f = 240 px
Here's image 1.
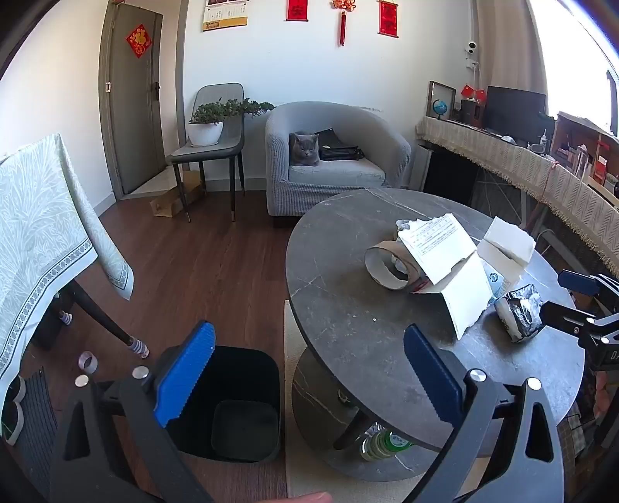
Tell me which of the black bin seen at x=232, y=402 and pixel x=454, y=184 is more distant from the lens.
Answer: pixel x=454, y=184
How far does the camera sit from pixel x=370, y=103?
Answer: about 1372 millimeters
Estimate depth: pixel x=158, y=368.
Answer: about 68 millimeters
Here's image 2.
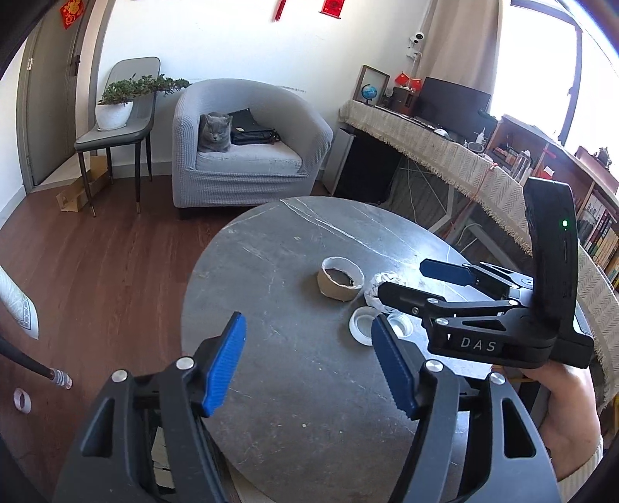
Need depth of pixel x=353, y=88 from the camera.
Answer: about 1371 millimeters
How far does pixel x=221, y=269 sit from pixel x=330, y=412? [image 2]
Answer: about 169 millimeters
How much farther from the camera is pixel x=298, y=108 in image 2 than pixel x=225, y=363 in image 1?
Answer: 606 millimeters
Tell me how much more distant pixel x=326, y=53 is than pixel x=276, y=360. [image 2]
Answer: about 966 millimeters
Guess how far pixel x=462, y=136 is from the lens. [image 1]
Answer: about 1022 millimeters
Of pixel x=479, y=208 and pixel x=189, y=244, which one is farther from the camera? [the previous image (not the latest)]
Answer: pixel x=479, y=208
